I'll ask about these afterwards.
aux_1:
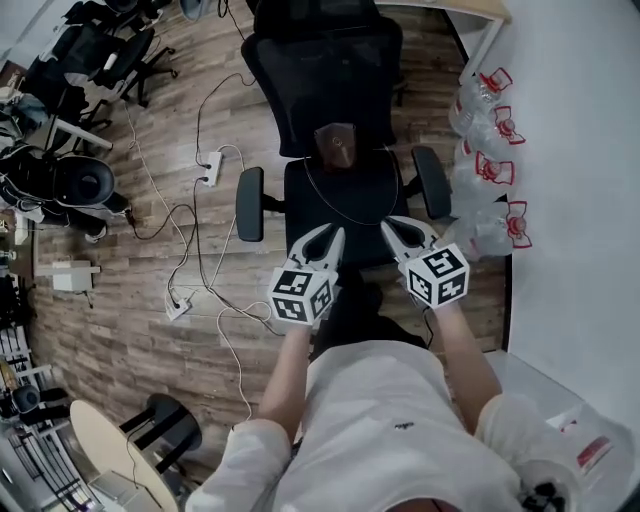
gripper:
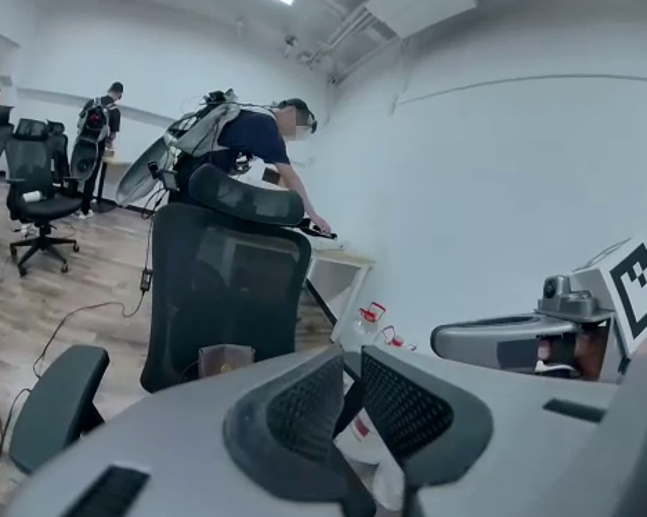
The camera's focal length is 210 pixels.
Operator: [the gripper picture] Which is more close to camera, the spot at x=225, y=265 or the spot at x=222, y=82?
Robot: The spot at x=225, y=265.
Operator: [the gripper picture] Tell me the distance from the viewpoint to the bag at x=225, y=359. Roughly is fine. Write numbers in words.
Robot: Five hundred forty-two millimetres.
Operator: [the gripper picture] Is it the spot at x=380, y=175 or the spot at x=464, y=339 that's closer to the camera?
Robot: The spot at x=464, y=339.
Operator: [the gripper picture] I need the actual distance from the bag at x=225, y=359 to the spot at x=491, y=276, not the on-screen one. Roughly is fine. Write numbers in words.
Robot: One thousand one hundred five millimetres.
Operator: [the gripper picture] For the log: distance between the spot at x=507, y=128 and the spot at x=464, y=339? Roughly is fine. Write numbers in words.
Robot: One thousand three hundred nineteen millimetres.
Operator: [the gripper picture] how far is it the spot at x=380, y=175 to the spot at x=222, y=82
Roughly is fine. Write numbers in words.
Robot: Two thousand seven hundred thirty-six millimetres.
